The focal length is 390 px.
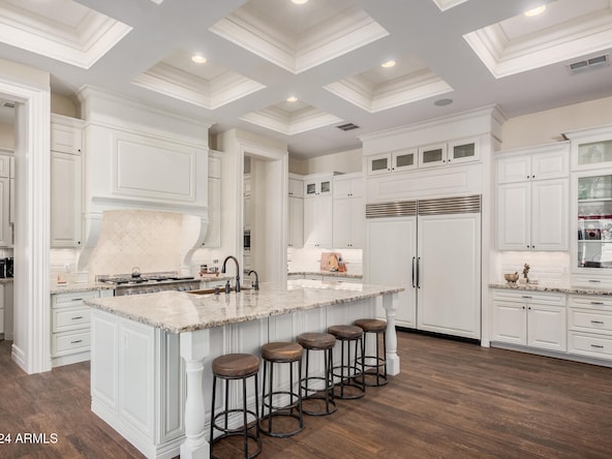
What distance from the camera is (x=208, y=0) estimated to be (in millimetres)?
2969

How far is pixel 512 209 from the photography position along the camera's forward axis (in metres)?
5.19

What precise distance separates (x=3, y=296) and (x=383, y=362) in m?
5.25

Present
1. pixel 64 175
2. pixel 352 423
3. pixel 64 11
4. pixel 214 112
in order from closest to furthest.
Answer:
pixel 352 423 < pixel 64 11 < pixel 64 175 < pixel 214 112

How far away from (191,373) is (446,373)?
112 inches

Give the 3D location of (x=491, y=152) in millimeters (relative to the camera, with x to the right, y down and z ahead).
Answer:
(2502, -1038, 5218)

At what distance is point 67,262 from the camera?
191 inches

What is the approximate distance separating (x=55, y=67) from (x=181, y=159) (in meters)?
1.79

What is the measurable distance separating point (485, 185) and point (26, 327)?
5.73m

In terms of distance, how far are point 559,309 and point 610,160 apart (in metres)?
1.82

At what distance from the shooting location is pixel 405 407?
3262mm

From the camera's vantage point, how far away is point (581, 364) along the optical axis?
445 cm

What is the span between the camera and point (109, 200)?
4797 millimetres

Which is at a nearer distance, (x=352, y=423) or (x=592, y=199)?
(x=352, y=423)

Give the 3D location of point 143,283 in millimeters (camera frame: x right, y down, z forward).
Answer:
(-2054, 685, 4955)

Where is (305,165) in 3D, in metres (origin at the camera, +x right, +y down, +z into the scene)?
(-0.01, -1.37, 8.42)

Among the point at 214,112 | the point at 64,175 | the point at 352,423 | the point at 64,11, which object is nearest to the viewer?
the point at 352,423

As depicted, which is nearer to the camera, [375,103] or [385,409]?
[385,409]

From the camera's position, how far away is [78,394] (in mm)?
3557

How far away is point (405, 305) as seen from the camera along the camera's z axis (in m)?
5.95

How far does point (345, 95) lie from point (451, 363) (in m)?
3.46

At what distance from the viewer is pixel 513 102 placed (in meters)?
4.99

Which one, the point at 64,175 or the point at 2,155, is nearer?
the point at 64,175
